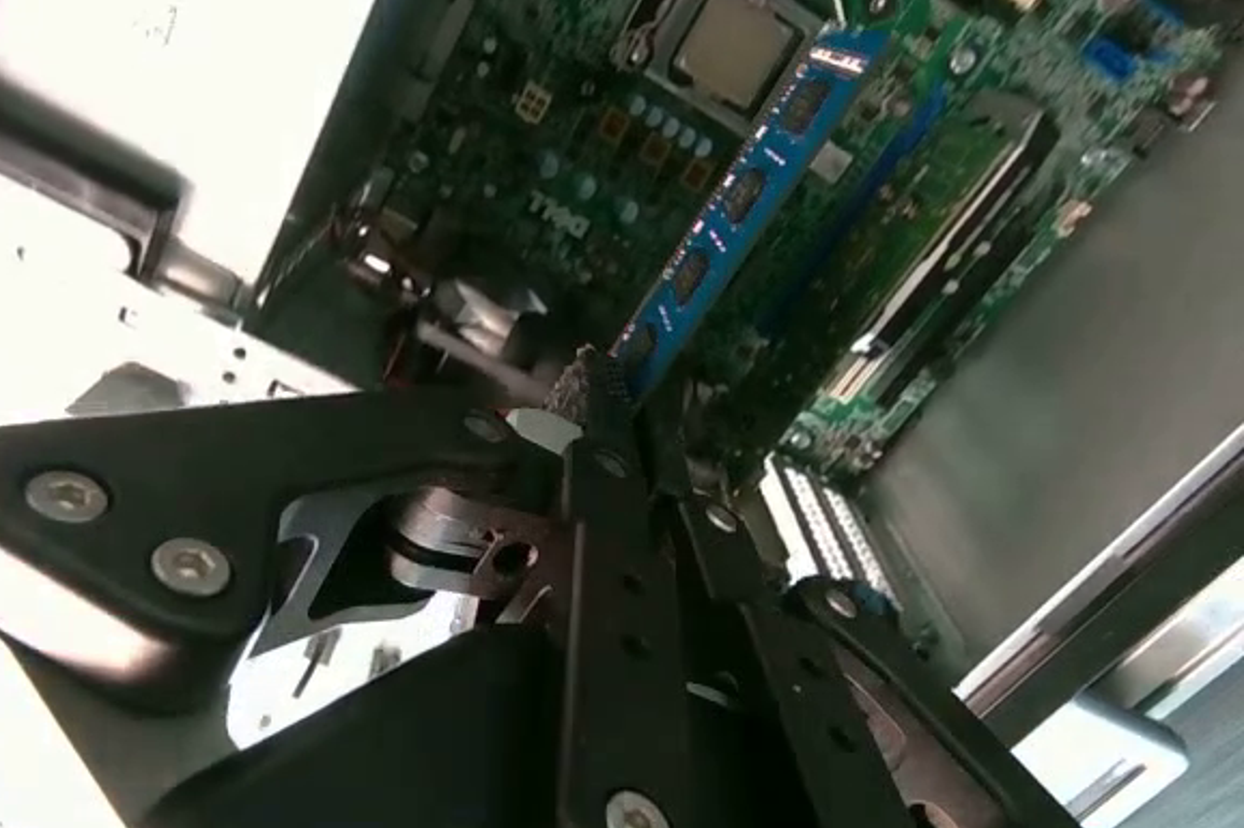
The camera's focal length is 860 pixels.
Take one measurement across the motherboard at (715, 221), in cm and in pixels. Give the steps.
True size ~ 28.1 cm
Endpoints: (377, 221), (1092, 221)
Size in the image = 1092 - 377 = 715 px
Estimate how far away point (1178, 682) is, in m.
0.469
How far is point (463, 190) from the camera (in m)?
0.335
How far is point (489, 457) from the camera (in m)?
0.115
